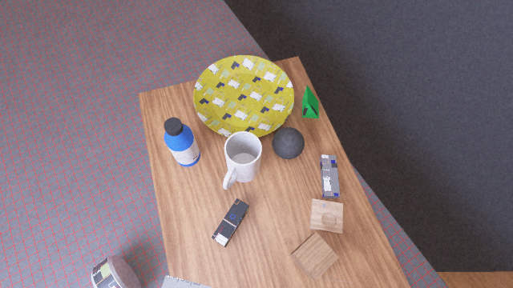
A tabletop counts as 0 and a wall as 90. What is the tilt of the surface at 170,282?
0 deg

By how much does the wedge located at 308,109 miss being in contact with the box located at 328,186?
10 cm

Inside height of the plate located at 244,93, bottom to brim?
2 cm

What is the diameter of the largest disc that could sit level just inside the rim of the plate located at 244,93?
23 cm

